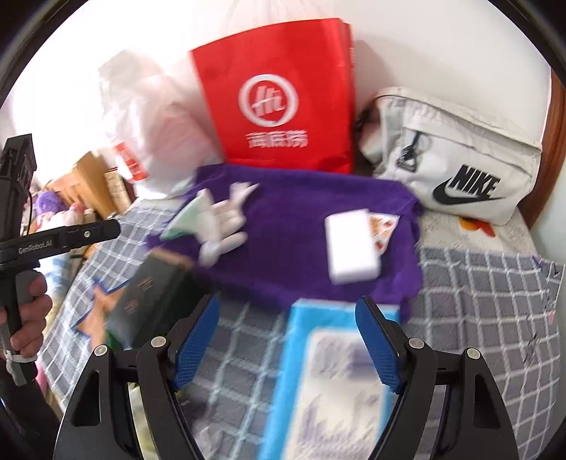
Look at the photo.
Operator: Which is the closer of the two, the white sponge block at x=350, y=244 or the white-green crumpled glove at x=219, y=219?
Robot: the white sponge block
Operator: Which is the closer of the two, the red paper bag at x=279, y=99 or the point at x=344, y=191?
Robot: the red paper bag at x=279, y=99
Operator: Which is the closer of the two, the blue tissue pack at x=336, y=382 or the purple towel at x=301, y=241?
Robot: the blue tissue pack
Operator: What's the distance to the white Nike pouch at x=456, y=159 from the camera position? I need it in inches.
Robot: 8.7 inches
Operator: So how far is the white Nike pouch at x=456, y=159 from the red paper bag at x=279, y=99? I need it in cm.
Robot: 26.3 centimetres
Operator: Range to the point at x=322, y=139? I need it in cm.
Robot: 29.2 centimetres
